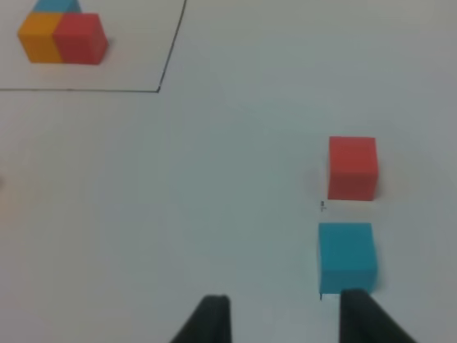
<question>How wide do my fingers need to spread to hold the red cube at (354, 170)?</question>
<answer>4.0 cm</answer>
